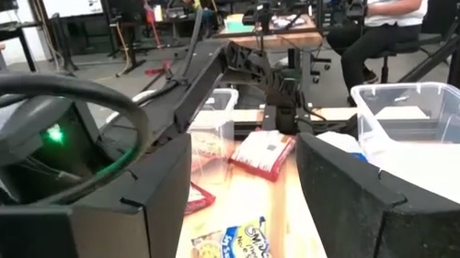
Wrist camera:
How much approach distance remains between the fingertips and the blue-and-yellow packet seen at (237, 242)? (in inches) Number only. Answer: 10.6
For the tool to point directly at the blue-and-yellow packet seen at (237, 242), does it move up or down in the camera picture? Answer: down
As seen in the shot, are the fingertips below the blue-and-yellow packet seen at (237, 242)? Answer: no
